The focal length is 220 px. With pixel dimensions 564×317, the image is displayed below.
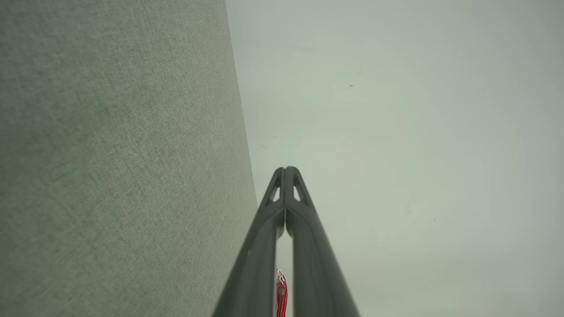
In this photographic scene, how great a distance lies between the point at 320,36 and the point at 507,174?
0.51 meters

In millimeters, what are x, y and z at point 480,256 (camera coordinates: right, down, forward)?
(530, 239, 544)

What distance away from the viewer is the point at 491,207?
0.48m

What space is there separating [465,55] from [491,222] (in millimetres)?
405

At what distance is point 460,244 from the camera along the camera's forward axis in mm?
526

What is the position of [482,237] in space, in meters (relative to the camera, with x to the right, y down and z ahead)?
(0.507, 0.177, 0.516)

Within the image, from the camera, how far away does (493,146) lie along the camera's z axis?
0.43 metres

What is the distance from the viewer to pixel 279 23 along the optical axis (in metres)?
0.41

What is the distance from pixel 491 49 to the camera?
363 mm

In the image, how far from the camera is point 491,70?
1.233 feet

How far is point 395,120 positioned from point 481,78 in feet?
0.54

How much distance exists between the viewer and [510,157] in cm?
43.7

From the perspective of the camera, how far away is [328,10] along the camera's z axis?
39.8 cm

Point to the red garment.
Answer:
[280,293]
